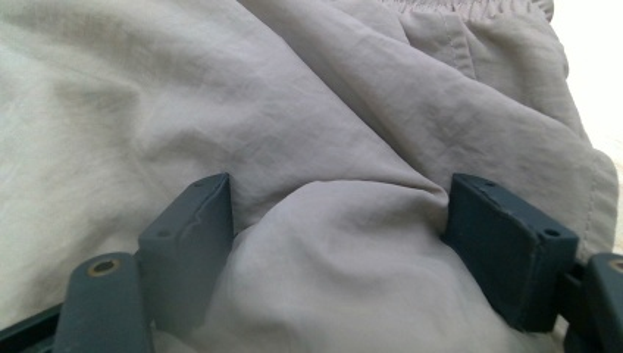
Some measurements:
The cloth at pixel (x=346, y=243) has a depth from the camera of 8.4 centimeters.
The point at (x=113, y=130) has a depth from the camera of 11.5 centimeters.
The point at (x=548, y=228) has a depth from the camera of 6.7 centimeters.
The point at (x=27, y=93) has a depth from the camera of 11.9 centimeters.
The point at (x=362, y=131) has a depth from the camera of 10.3 centimeters.
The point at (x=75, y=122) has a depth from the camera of 11.4 centimeters.
